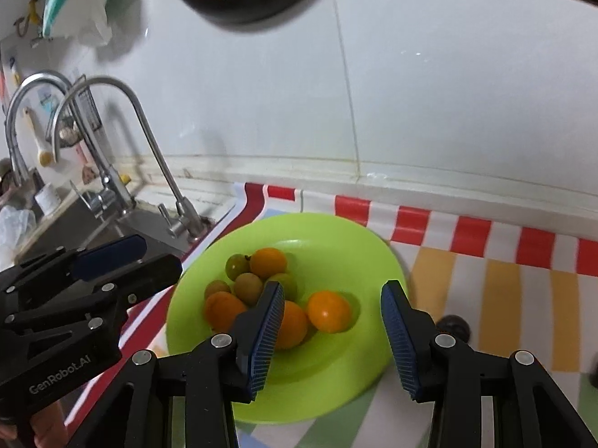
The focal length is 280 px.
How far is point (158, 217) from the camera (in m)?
0.423
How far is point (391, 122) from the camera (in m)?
0.253
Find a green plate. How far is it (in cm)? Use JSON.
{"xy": [334, 253], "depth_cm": 26.6}
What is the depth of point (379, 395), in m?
0.163
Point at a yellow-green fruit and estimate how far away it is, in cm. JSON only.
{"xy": [249, 286], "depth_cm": 22.9}
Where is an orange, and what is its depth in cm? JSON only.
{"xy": [327, 308], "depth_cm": 19.6}
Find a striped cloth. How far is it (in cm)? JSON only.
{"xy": [525, 308], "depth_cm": 18.8}
